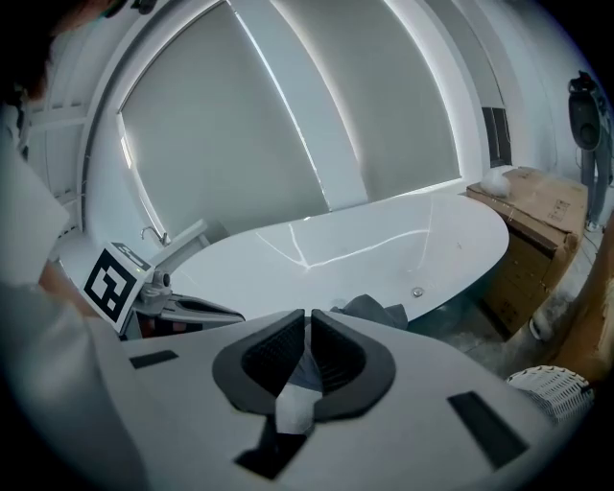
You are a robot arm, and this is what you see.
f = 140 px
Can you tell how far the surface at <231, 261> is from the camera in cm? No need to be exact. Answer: 74
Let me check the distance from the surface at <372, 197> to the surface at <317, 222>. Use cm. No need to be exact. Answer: 42
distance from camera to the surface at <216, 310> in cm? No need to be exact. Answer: 17
